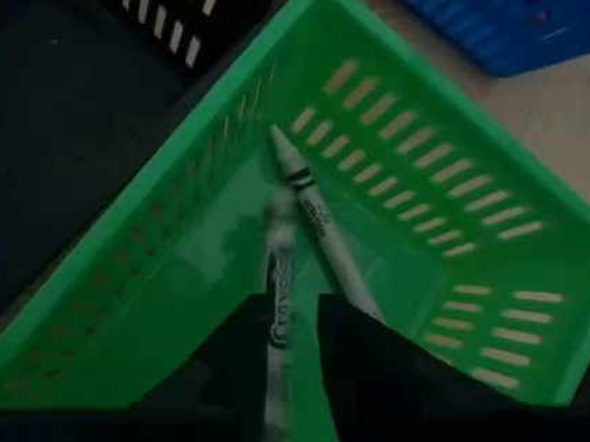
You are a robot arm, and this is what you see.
Give the depth of the green tray at (462, 243) relative to the camera. -> 0.158 m
what is distance between the green tray at (462, 243) and the blue tray at (561, 17) -> 0.077 m
So how far is the point at (170, 24) from the point at (158, 225)? -> 0.066 m
How far is the point at (579, 88) from the point at (384, 177)? -> 0.120 m
How far do you reckon the point at (257, 187) is from the point at (476, 301)? -> 0.083 m
I'd like the distance from the camera to the blue tray at (561, 17). -> 0.150 m
